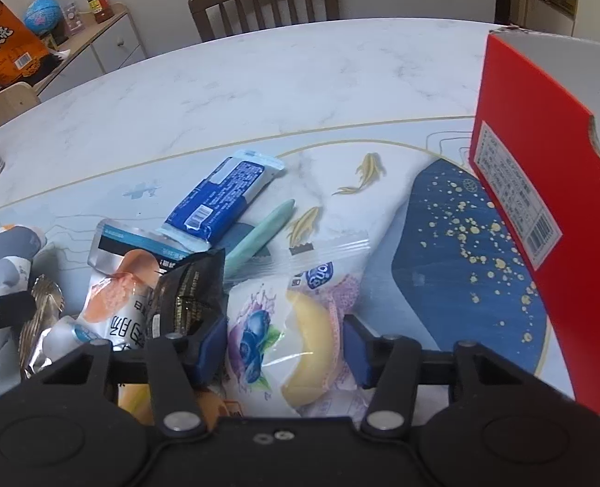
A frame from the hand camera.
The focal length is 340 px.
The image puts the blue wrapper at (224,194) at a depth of 237 millimeters.
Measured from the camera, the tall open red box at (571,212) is 133 millimeters away.
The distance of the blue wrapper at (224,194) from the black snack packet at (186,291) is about 93 millimeters.
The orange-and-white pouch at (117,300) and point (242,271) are 79 millimeters apart.
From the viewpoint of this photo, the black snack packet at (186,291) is 164 millimeters away.
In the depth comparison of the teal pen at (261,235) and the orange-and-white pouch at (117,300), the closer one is the orange-and-white pouch.
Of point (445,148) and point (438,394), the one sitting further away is point (445,148).
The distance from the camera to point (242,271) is 213 millimeters.
